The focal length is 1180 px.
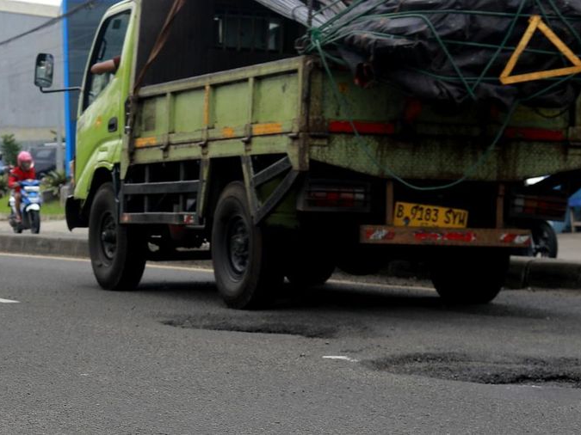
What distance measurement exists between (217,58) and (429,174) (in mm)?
3055

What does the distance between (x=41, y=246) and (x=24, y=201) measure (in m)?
2.73

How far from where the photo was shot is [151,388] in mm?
5750

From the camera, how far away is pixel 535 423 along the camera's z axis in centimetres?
485

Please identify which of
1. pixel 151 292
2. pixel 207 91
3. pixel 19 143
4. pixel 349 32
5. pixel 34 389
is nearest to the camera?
pixel 34 389

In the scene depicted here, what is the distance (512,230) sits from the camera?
8509 millimetres

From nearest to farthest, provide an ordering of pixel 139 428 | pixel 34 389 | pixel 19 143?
pixel 139 428 < pixel 34 389 < pixel 19 143

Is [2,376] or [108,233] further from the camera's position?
[108,233]

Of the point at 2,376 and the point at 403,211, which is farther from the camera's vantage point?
the point at 403,211

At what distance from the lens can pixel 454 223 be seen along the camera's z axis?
848 centimetres

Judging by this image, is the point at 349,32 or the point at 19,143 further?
the point at 19,143

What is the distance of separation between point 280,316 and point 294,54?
306cm

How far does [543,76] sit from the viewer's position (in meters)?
7.58

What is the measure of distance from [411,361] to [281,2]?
410 cm

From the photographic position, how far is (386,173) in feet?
26.8

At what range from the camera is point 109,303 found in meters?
9.88

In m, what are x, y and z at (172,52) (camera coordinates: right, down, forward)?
(-1.05, -1.46, 10.55)

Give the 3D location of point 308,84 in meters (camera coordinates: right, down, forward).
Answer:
(0.12, -0.89, 7.95)

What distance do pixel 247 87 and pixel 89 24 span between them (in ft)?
115

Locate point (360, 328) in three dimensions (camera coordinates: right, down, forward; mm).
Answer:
(465, 743, 7888)

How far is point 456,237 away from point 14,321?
10.4ft

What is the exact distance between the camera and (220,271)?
926 centimetres

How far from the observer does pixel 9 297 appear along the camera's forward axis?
1020 centimetres
